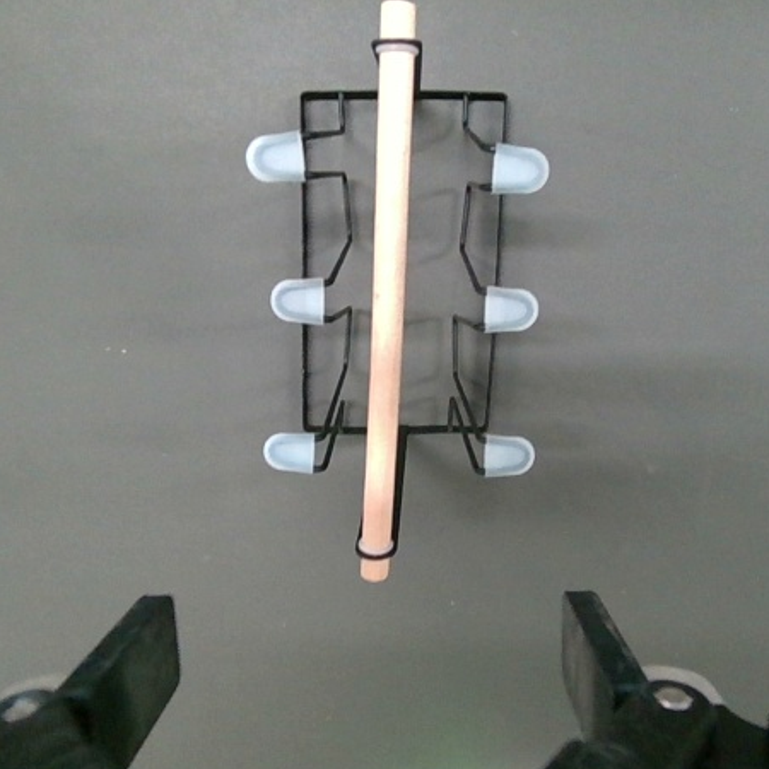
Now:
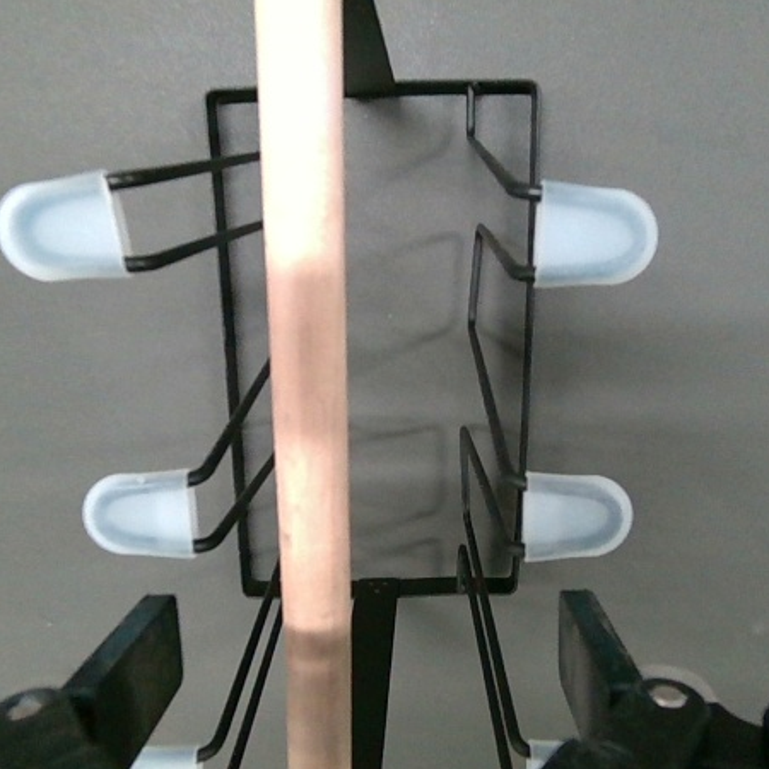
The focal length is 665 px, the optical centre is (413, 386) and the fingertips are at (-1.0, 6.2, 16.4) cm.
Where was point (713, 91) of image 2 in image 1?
[618, 103]
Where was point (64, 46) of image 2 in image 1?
[209, 60]
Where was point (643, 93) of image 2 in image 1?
[574, 102]
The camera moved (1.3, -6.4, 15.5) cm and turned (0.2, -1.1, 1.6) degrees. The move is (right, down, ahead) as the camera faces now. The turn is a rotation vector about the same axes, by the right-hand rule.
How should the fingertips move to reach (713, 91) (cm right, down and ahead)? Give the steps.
Same point in image 1: (618, 103)
Lens distortion: small
Corrected for the turn = (618, 103) rotated by (-0.2, 1.1, -1.6) degrees = (624, 98)
Parallax in x = 624 - 713 = -89 px
Pixels from centre = 624 - 413 = 211 px
Depth = (focal length · move right - pixels from centre · move ahead) / parallax = (665 · 1.3 - 211 · 15.5) / (-89) = (864.5 - 3270.5) / (-89) = -2406 / (-89) = 27.0 cm
Right of the camera ≈ 12.4 cm
Down from the camera ≈ -12.2 cm
From the fingertips = (right, down, depth) - fingertips = (12.4, -12.2, 27.0) - (-1.0, 6.2, 16.4) = (13.4, -18.4, 10.6) cm
Between the fingers? no
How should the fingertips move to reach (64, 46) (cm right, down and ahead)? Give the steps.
Same point in image 1: (209, 60)
Lens distortion: small
Corrected for the turn = (209, 60) rotated by (-0.2, 1.1, -1.6) degrees = (214, 70)
Parallax in x = 214 - 64 = 150 px
Pixels from centre = 214 - 413 = -199 px
Depth = (focal length · move right - pixels from centre · move ahead) / parallax = (665 · 1.3 - (-199) · 15.5) / 150 = (864.5 - (-3084.5)) / 150 = 3949 / 150 = 26.3 cm
Right of the camera ≈ -14.0 cm
Down from the camera ≈ -13.6 cm
From the fingertips = (right, down, depth) - fingertips = (-14.0, -13.6, 26.3) - (-1.0, 6.2, 16.4) = (-13.0, -19.8, 9.9) cm
Between the fingers? no
